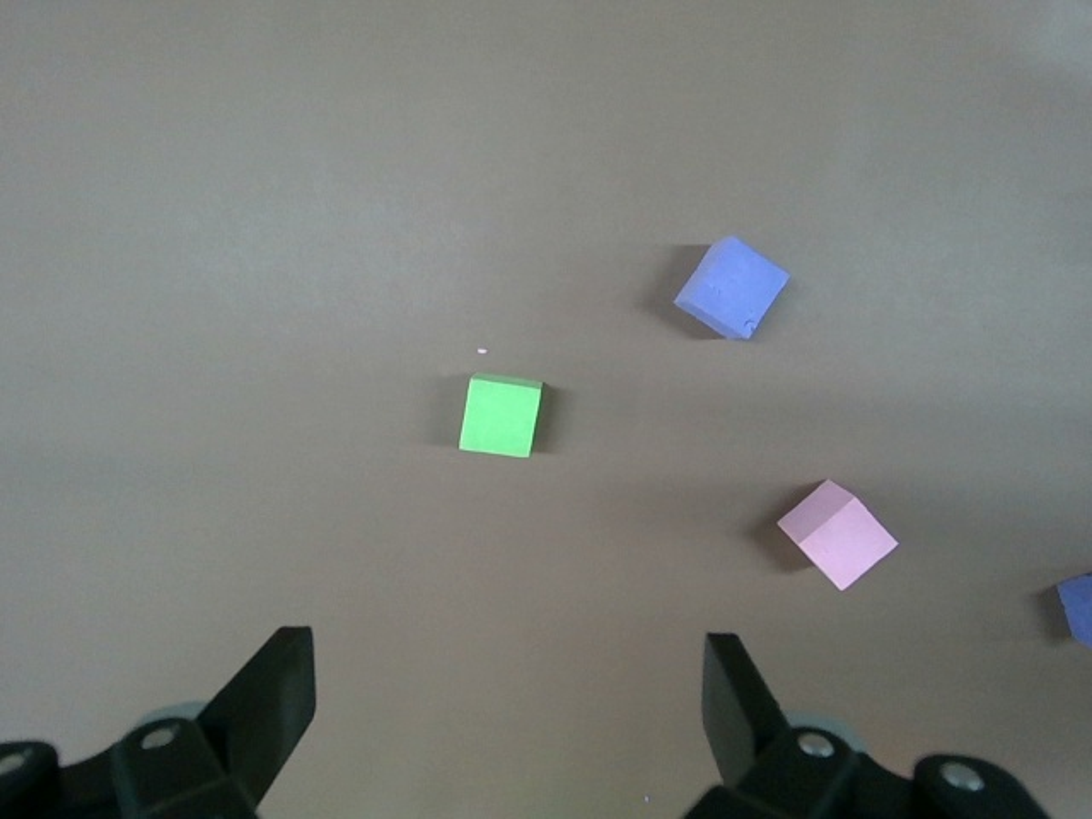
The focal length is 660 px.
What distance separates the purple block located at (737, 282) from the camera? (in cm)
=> about 52.7cm
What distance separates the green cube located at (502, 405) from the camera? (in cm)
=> about 54.7cm
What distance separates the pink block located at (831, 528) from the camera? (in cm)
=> about 55.9cm
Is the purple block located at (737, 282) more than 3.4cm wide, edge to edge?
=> yes
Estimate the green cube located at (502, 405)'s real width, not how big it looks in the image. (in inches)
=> about 2.2in
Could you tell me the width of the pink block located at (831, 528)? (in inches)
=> about 3.1in
